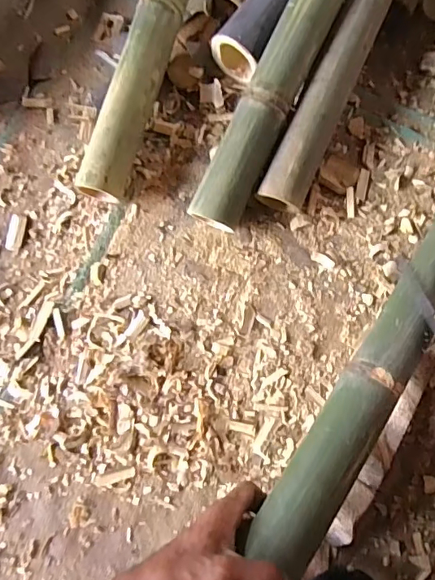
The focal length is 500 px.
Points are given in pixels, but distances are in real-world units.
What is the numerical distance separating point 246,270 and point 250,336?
0.271 feet

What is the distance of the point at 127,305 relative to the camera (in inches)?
24.38

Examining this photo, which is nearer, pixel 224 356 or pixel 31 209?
pixel 224 356

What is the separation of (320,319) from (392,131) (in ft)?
0.88

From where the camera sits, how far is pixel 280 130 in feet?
1.94

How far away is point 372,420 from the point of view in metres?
0.44

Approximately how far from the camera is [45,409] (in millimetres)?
603

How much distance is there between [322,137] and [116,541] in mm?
518

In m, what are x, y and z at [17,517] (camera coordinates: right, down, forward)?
(-0.217, 0.253, 0.578)

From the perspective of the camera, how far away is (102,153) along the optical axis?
0.60m

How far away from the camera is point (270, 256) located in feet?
2.03

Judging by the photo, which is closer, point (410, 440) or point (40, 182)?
point (410, 440)

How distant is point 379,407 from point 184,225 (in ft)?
1.10

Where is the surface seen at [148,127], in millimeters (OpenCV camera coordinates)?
(-86, -211, 667)

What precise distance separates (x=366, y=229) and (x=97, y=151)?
0.34 m

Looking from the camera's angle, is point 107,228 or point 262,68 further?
point 107,228

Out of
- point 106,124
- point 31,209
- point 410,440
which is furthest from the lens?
point 31,209

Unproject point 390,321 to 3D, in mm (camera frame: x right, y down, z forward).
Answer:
(171, 31, 469)

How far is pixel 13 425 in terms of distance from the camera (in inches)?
23.75

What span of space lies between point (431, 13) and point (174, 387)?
1.972ft

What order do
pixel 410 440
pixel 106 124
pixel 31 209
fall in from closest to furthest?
1. pixel 410 440
2. pixel 106 124
3. pixel 31 209

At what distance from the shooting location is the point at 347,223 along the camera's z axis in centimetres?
61.0

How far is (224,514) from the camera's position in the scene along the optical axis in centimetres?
41.3
